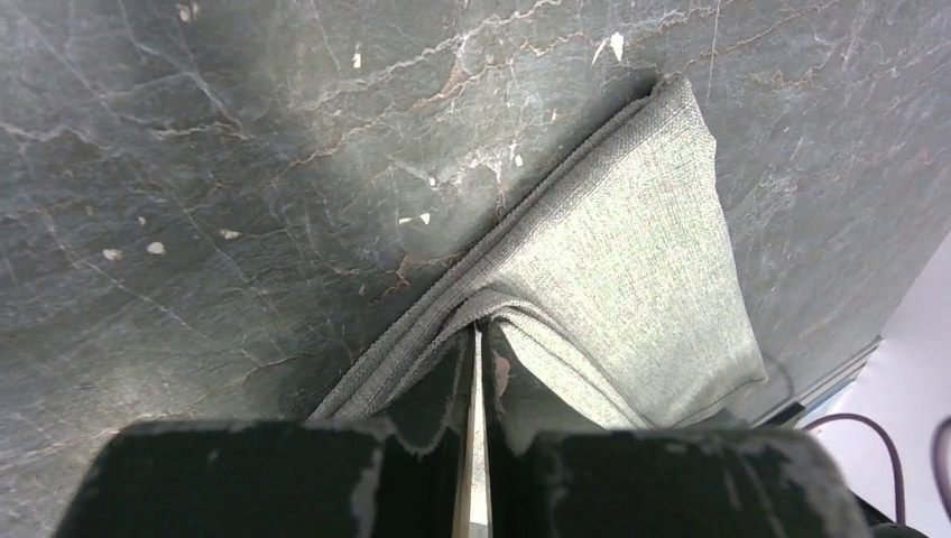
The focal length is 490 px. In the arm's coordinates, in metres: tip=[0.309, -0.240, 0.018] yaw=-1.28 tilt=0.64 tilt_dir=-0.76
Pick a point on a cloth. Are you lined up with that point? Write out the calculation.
Cloth: at (599, 274)
Where the gripper would land if lowered vertically: (460, 314)
Offset right in the picture ≈ 0.052 m
Offset up in the picture ≈ 0.001 m
Picture right, in the arm's axes = (cos(yaw), sin(yaw)) = (cos(-1.28), sin(-1.28)) = (0.287, -0.958)
Picture up, in the arm's axes = (-sin(yaw), cos(yaw)) = (0.958, 0.287)
Move = offset right * picture right + offset up * picture up = 0.052 * (0.287, -0.958) + 0.001 * (0.958, 0.287) = (0.016, -0.050) m
New position = tip + move = (0.309, -0.240) + (0.016, -0.050) = (0.325, -0.290) m
Length of the move = sqrt(0.016^2 + (-0.050)^2) = 0.052 m
Lined up (within 0.02 m)? 0.052 >= 0.02, so no
